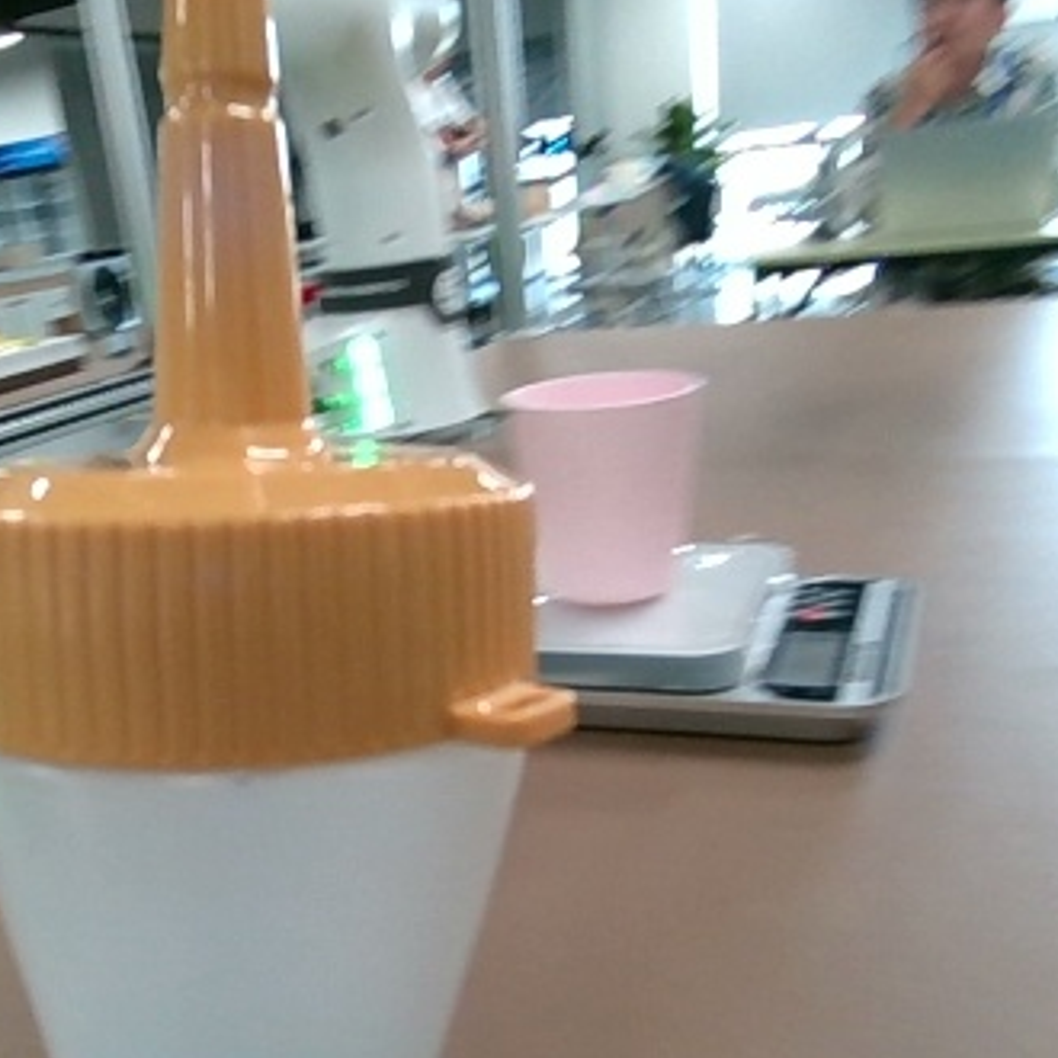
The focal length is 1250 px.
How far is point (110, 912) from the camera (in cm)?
8.8
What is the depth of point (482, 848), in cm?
9.6
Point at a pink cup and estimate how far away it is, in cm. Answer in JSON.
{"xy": [601, 440], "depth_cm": 46.7}
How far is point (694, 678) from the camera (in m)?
0.458
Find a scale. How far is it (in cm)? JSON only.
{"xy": [678, 658], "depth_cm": 45.8}
